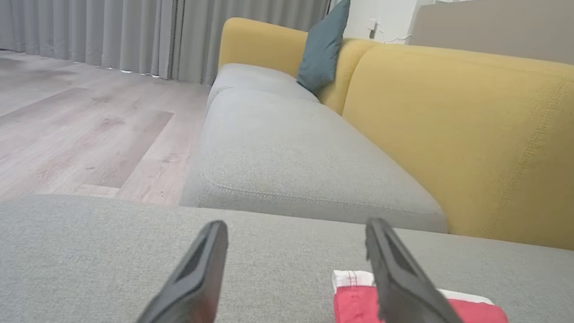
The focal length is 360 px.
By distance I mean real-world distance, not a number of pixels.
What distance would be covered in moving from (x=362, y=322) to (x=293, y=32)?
9.262ft

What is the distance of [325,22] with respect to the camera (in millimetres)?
2018

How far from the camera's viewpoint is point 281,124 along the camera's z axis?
40.70 inches

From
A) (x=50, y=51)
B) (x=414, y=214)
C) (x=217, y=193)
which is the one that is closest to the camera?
(x=217, y=193)

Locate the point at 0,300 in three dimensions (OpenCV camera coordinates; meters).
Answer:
(-0.228, 0.110, 0.269)

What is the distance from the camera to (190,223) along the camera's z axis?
17.24 inches

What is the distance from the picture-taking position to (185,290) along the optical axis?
0.247 feet

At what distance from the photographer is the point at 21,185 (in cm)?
115.1

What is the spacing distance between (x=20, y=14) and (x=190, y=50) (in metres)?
1.522

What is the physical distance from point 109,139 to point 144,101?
909 mm

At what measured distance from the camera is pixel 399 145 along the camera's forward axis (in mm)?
1103

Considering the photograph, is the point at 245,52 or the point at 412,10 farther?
the point at 245,52

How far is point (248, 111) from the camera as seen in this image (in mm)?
1134

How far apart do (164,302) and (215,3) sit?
383.0 cm

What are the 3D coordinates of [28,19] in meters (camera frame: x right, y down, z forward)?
(-2.353, -1.290, 3.337)

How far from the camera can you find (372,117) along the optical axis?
4.449 ft

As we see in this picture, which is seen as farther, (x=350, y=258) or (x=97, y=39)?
(x=97, y=39)

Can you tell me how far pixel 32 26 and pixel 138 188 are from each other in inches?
120.28

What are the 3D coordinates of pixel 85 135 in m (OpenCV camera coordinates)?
(-0.950, -0.123, 1.696)

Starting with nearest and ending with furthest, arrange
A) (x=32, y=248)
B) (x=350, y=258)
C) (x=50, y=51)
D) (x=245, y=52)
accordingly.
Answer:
(x=32, y=248) < (x=350, y=258) < (x=245, y=52) < (x=50, y=51)

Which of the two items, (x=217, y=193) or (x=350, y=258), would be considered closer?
(x=350, y=258)

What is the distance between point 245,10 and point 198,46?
56.9 centimetres

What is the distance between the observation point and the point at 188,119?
232.9 centimetres
